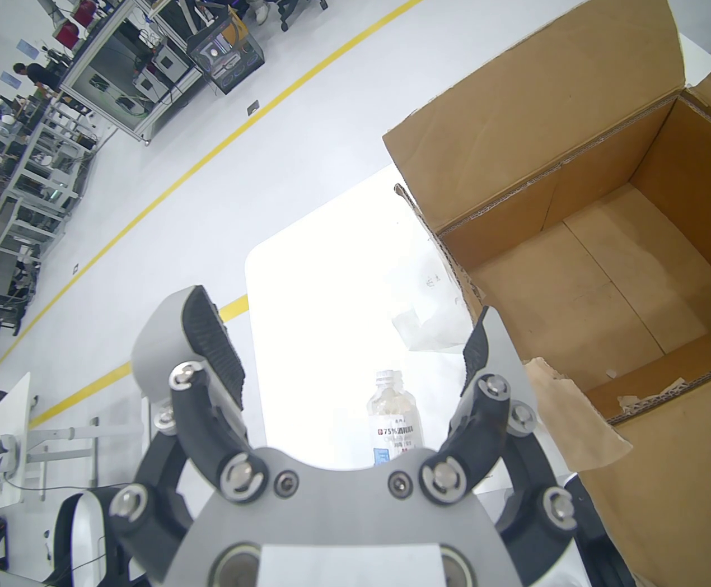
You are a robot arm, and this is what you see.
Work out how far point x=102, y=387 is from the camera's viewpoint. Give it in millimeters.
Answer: 1864 millimeters
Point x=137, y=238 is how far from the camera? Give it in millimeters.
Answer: 2285 millimeters
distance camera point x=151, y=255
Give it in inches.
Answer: 82.1 inches
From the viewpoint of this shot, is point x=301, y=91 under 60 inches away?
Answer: No
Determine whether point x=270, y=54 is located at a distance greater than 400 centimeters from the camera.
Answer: No
